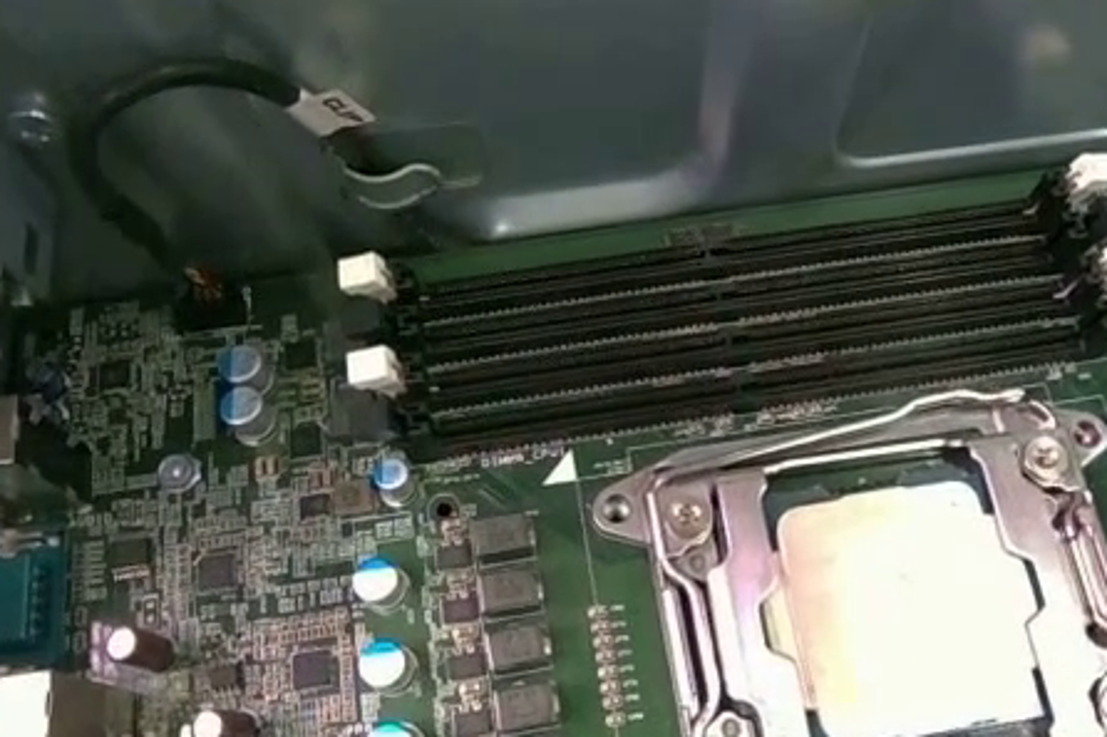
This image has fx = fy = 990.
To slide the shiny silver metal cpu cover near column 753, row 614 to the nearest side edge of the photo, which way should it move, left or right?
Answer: Right
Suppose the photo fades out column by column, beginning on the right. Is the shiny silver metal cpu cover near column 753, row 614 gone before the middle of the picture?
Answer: Yes
